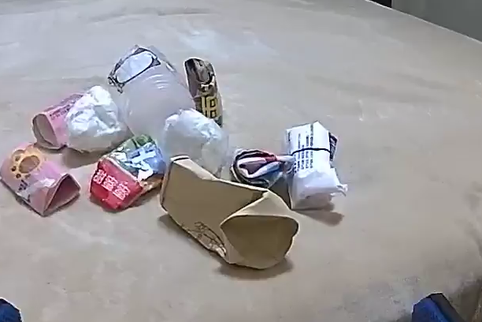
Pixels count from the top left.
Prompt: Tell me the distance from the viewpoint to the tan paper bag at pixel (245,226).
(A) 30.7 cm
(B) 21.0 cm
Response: A

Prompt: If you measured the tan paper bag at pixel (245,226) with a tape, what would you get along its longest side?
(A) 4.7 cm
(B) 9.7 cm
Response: B

